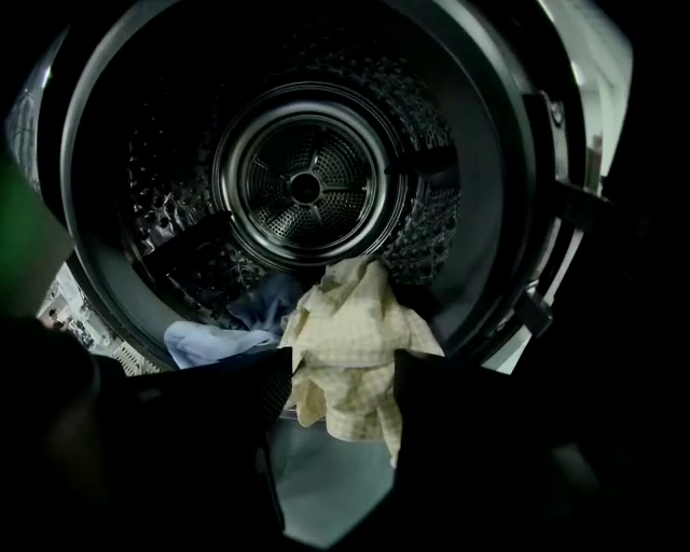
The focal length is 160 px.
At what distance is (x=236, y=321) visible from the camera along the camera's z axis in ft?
1.120

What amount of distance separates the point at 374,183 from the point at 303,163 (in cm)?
22.0

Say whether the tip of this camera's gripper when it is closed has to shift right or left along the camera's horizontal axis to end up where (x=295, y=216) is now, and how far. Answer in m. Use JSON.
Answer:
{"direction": "left", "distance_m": 0.143}

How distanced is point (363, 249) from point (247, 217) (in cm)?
40.9

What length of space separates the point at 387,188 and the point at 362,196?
0.257ft

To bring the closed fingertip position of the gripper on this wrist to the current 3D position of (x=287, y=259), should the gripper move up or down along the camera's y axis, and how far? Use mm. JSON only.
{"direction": "up", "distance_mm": 96}

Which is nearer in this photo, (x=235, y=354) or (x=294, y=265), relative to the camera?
(x=235, y=354)

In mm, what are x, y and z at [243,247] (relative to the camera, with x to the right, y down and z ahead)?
(-343, -83, 514)

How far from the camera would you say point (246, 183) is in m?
0.446

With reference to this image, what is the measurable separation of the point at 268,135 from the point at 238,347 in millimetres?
548

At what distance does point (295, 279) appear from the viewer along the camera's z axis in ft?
1.224

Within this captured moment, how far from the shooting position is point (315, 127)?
0.372 metres

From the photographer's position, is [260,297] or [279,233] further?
[279,233]

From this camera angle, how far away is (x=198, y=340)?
181 mm

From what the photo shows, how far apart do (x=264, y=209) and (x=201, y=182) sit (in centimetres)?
22.2

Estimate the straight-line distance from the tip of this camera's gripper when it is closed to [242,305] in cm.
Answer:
33.0

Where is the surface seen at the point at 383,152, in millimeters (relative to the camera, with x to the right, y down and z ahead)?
(113, -323, 379)

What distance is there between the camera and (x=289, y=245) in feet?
1.816

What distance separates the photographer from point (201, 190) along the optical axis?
0.370 metres

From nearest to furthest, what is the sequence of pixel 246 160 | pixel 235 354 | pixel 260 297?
1. pixel 235 354
2. pixel 260 297
3. pixel 246 160

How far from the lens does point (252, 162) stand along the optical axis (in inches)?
16.33

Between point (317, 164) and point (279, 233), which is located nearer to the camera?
point (317, 164)

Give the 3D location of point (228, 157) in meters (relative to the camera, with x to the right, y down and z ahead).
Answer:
(-0.346, -0.346, 0.377)

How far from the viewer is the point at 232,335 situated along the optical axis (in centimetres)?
21.9

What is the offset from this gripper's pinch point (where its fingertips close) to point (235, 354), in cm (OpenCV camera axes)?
(-14.9, 6.9, 9.4)

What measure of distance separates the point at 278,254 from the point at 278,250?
0.050 feet

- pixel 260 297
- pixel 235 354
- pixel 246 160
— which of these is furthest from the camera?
pixel 246 160
